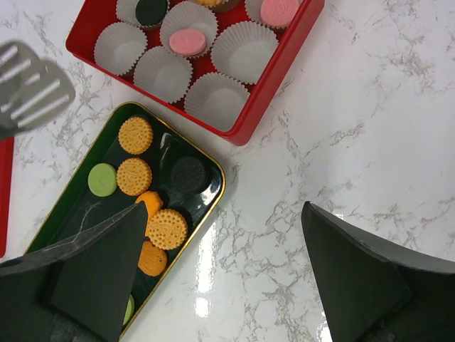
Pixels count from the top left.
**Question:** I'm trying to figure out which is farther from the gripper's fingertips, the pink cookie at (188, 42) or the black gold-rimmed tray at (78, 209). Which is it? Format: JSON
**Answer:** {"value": "black gold-rimmed tray"}

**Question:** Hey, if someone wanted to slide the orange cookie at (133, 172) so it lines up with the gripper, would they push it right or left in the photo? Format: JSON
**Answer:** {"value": "right"}

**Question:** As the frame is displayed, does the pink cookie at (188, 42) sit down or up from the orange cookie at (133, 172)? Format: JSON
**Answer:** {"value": "up"}

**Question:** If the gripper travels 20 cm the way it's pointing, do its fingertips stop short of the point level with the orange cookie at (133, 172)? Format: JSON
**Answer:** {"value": false}

